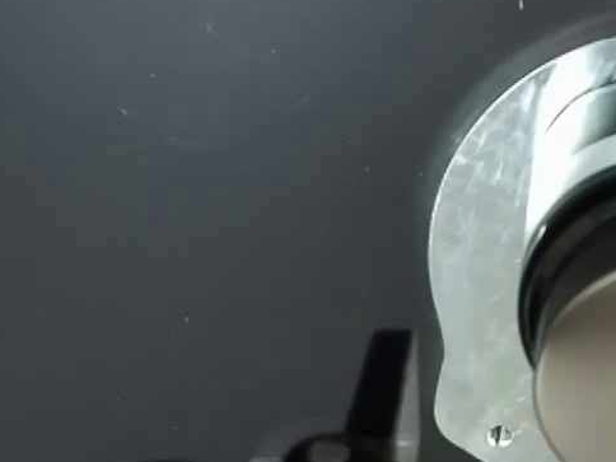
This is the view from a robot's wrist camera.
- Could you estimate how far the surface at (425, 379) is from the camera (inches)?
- Close to 12.9 in.
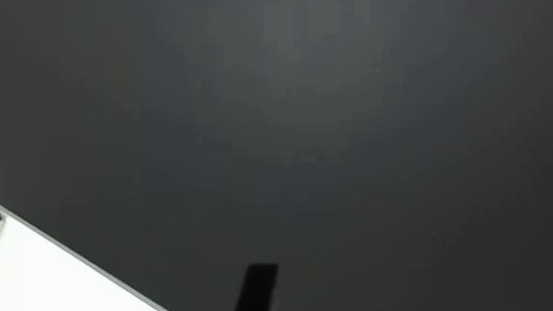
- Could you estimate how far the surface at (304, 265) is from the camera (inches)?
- Close to 20.0 in.
